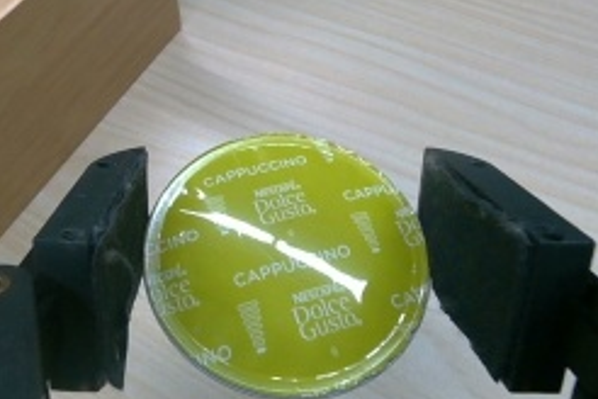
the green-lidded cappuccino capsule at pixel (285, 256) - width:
43 mm
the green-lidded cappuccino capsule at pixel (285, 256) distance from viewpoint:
80 mm
